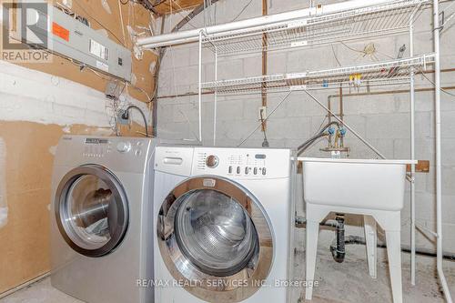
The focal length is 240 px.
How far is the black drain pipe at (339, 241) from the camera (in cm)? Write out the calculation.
Opposite edges: (336, 213), (338, 262)
True size ≈ 32.5 cm
Size in the image = sqrt((338 - 336)^2 + (262 - 213)^2) = 49 px
Depth = focal length * true size / size in the image = 240 * 32.5 / 49 = 159.2 cm
